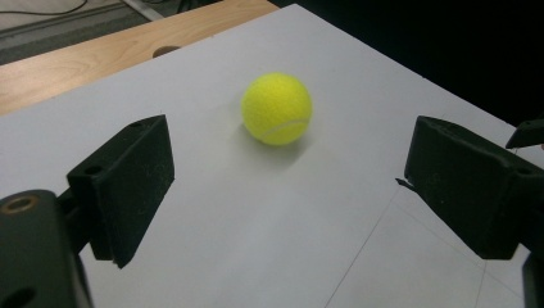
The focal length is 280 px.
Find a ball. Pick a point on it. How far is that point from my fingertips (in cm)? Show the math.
Where the fingertips would meet: pixel (284, 141), depth ~ 10.8 cm
Ball: pixel (276, 108), depth ~ 23.2 cm
Forward = object depth - fingertip depth = 23.2 - 10.8 = 12.4 cm
Right of the fingertips ~ -0.1 cm
Down from the fingertips ~ -3.3 cm
Straight-line distance = sqrt(forward**2 + right**2 + down**2) = sqrt(12.4**2 + (-0.1)**2 + (-3.3)**2) = 12.8 cm
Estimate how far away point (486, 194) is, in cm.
6.8
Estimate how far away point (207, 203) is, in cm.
22.7
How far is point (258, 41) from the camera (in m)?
0.395
